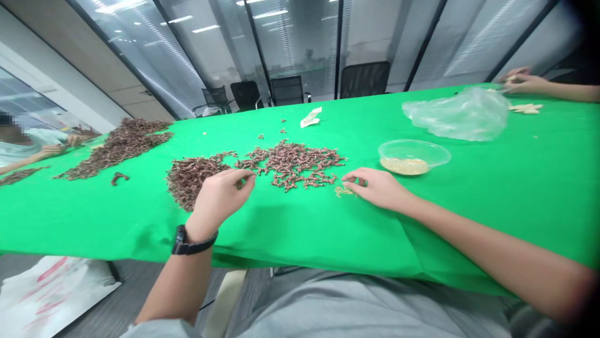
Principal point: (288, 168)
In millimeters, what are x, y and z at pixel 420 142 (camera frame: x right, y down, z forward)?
(329, -85, 367)

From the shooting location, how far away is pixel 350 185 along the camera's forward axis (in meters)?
0.327

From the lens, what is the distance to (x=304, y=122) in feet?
2.381

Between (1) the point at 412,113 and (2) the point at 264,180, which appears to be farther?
(1) the point at 412,113

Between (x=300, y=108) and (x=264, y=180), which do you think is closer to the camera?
(x=264, y=180)

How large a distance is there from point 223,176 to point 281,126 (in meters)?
0.605

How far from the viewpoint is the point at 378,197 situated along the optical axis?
26.7 cm

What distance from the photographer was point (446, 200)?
0.314 m

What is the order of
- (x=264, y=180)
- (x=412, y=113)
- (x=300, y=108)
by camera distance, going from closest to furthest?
(x=264, y=180) < (x=412, y=113) < (x=300, y=108)

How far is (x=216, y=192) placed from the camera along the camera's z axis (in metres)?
0.232

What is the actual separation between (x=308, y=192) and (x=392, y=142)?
0.275 meters

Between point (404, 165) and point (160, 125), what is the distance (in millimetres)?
1542

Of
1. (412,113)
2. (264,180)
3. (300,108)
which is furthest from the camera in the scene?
(300,108)

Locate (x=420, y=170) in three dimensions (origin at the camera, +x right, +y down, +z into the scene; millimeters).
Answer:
(327, 5, 365)

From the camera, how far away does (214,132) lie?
0.852 m

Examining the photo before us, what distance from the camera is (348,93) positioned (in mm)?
1429

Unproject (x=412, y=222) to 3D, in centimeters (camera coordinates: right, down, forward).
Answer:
(22.9, 13.2, 27.2)

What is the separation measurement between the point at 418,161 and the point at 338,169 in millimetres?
212

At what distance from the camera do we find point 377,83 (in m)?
1.383

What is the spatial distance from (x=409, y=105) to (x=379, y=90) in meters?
1.257

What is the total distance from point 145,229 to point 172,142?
0.716 meters

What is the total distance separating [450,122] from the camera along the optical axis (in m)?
0.442
